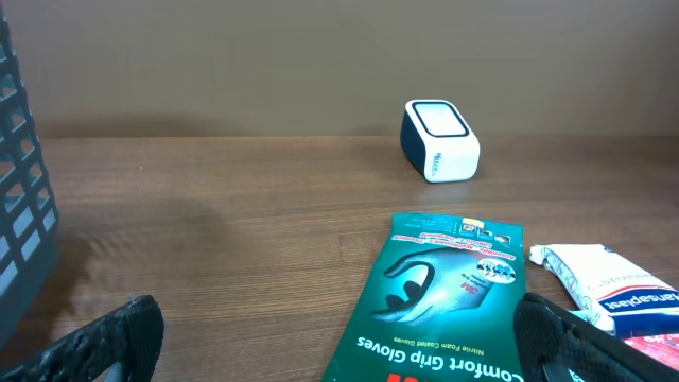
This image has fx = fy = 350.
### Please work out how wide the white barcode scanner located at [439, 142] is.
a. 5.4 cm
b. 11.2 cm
b

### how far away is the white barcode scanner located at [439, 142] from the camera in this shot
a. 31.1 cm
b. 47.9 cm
b

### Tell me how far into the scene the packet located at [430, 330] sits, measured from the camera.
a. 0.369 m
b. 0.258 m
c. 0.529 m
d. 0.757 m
b

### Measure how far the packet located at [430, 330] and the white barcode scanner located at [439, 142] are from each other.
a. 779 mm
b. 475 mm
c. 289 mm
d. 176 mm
c

